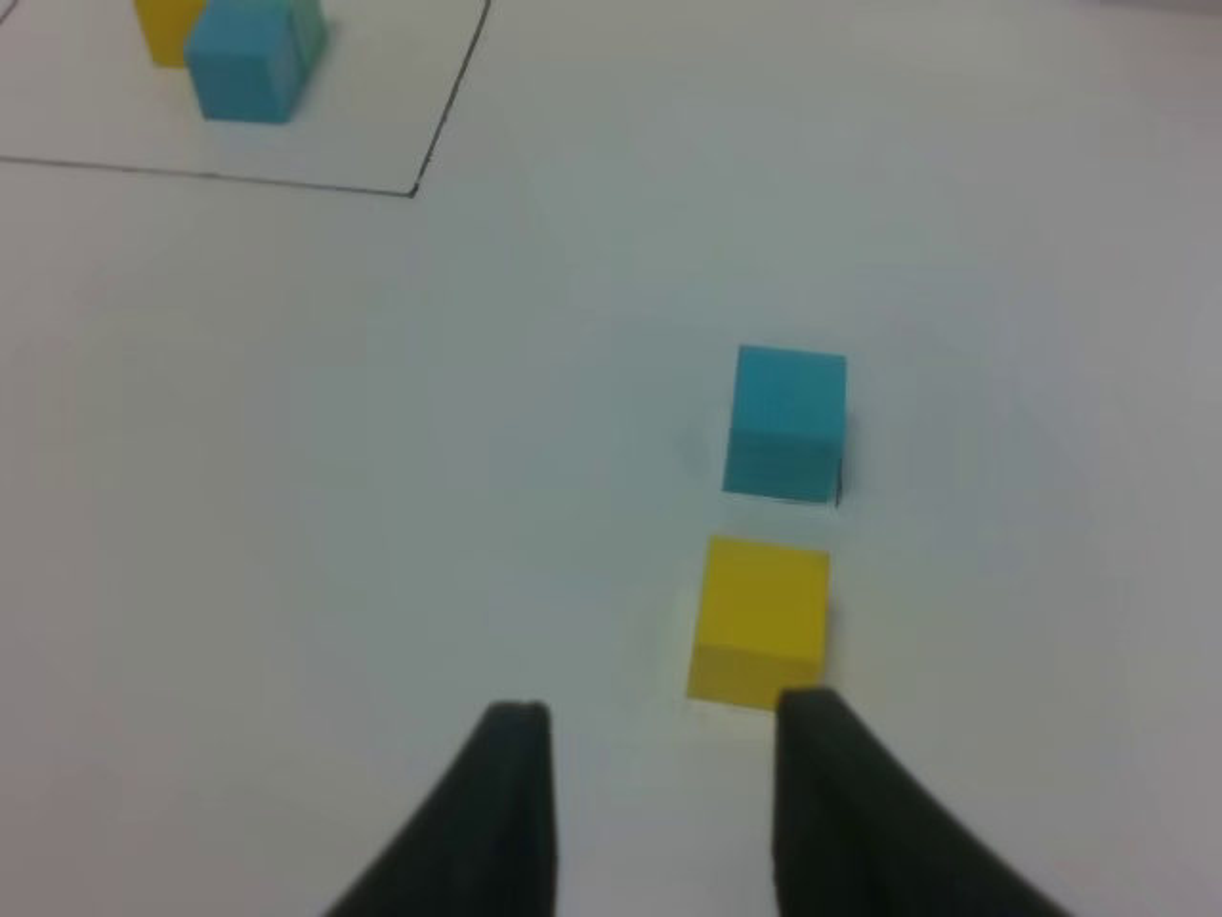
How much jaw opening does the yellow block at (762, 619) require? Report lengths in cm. 4 cm, roughly.
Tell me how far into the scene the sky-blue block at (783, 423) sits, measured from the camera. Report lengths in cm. 41 cm.
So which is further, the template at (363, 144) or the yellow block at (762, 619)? Probably the template.
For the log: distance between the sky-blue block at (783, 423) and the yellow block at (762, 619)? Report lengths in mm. Just about 80 mm.
